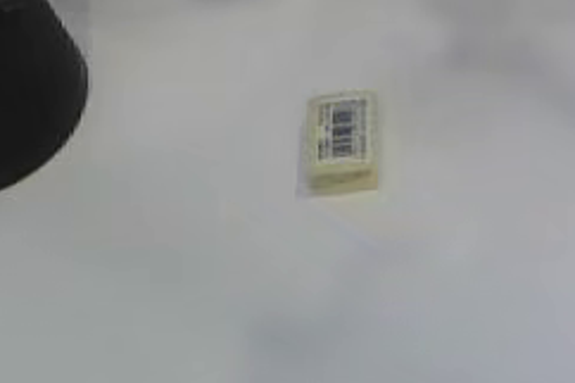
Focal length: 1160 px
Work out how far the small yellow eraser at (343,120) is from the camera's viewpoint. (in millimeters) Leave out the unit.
379
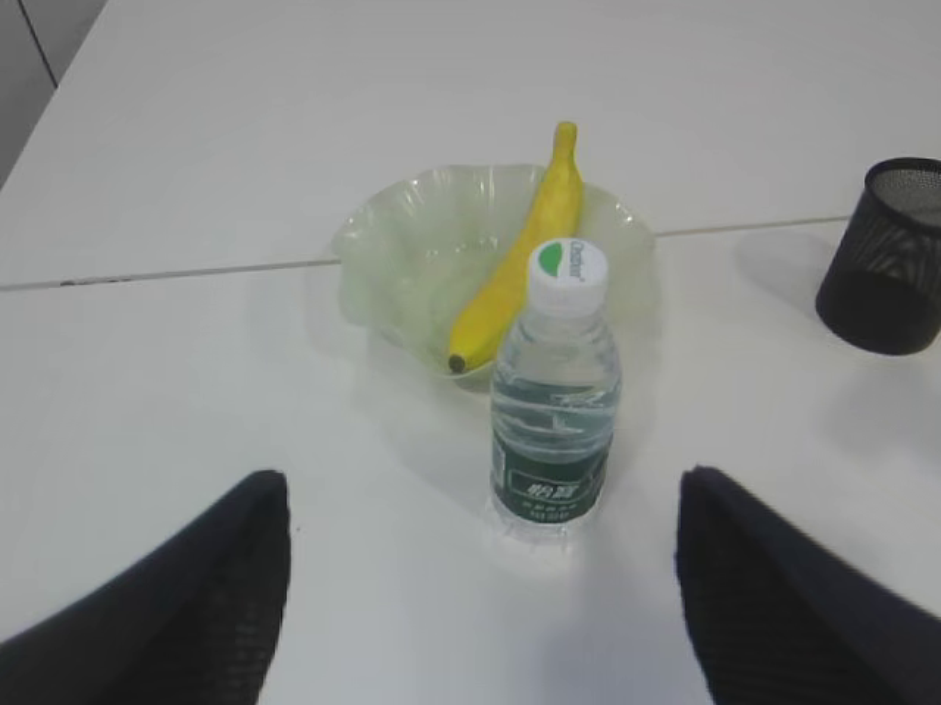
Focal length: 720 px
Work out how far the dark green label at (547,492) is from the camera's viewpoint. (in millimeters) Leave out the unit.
347
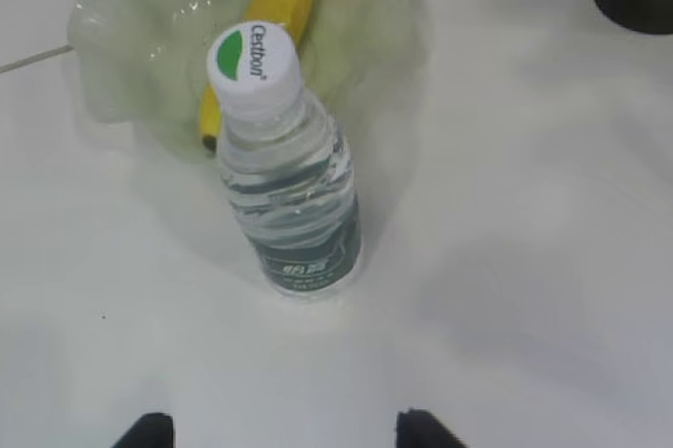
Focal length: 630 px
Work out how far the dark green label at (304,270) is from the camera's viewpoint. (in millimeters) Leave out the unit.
322
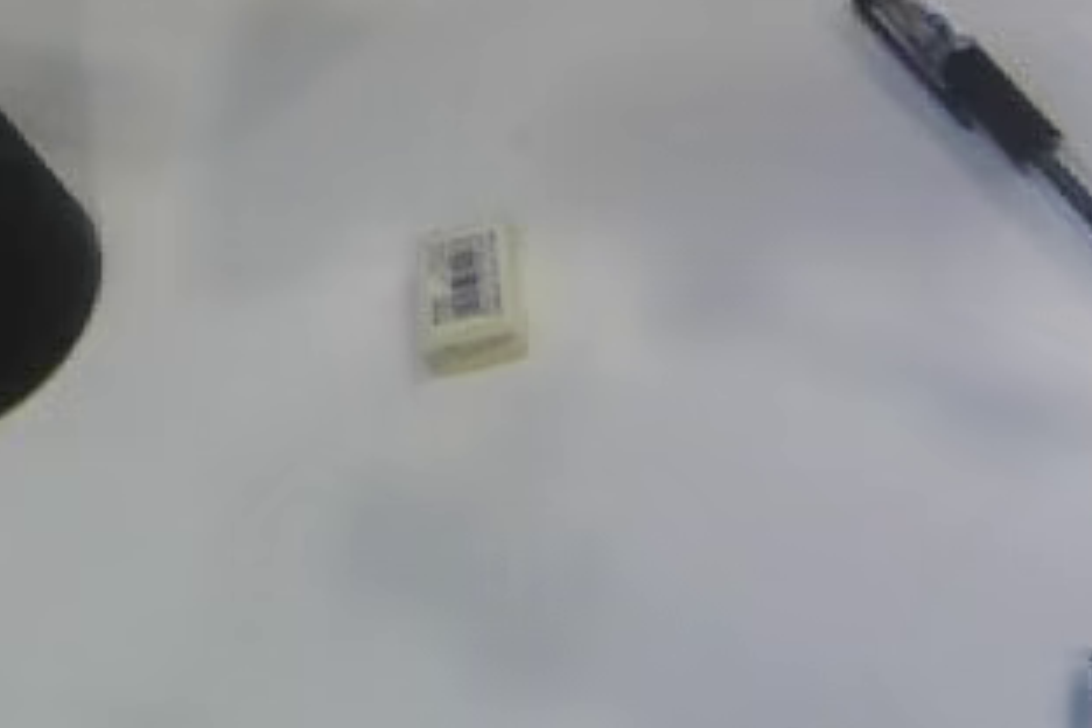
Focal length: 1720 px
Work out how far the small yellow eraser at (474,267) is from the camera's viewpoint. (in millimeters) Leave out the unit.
375
